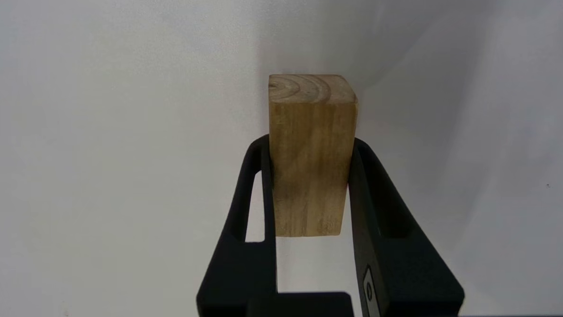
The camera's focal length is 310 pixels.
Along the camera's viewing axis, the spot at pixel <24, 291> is 11.4in out.
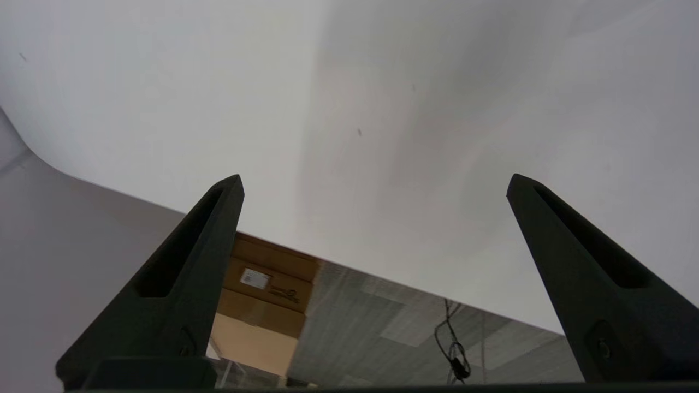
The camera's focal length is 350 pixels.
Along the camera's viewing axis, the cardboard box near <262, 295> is 35.5in out.
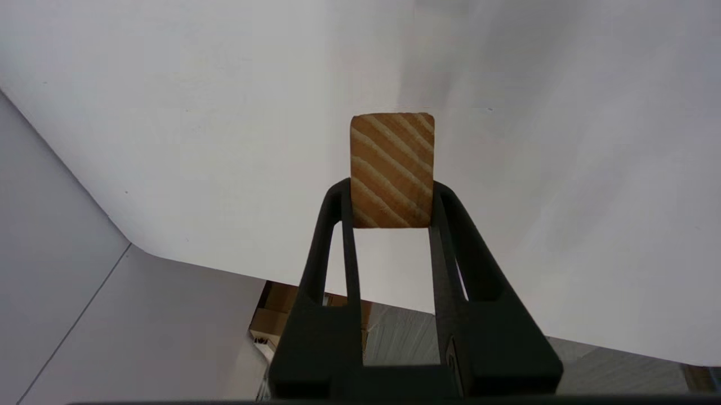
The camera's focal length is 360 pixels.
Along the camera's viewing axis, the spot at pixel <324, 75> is 7.4in out.
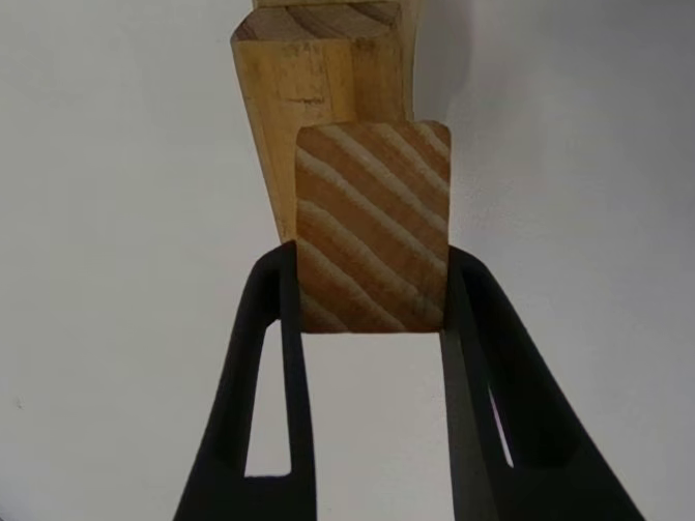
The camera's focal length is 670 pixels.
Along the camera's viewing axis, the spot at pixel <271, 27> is 4.8in out.
